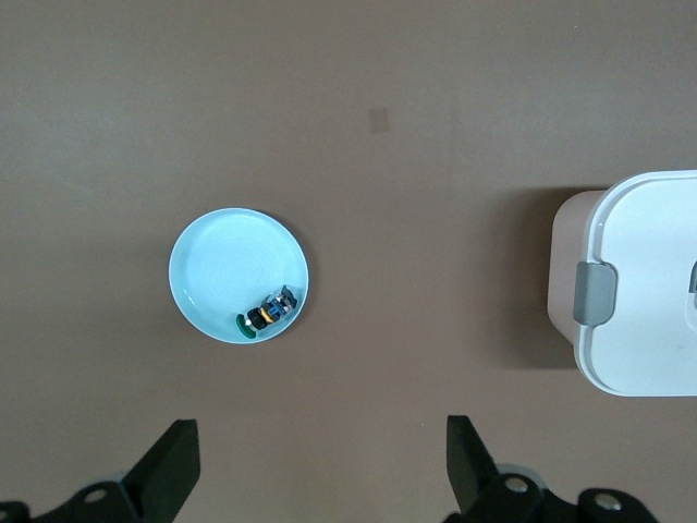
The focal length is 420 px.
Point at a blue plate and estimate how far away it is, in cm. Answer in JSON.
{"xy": [235, 255], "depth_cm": 56.3}
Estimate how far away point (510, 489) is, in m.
0.10
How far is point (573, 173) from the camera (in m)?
0.54
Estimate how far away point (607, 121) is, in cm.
52.8
